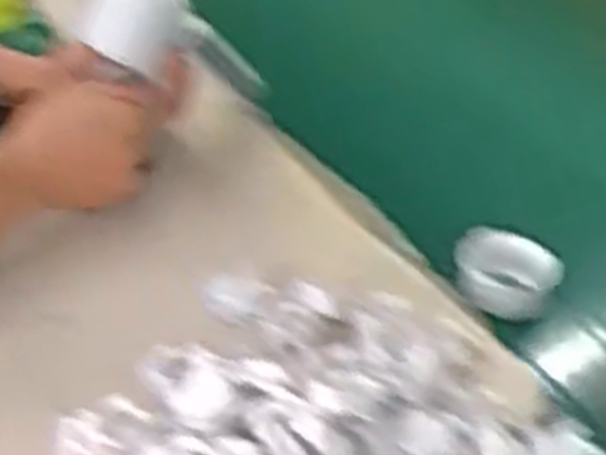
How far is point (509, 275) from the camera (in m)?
0.75
